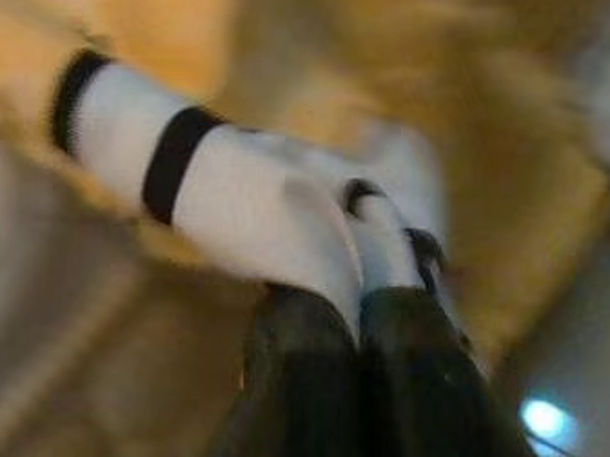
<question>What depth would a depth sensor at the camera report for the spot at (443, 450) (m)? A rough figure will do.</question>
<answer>Approximately 0.06 metres.</answer>
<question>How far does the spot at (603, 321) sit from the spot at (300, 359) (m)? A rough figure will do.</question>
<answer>That's roughly 0.83 metres.</answer>
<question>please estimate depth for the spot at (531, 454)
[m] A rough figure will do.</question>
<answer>About 0.07 metres from the camera.</answer>
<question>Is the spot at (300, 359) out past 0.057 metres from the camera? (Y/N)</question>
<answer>Y</answer>
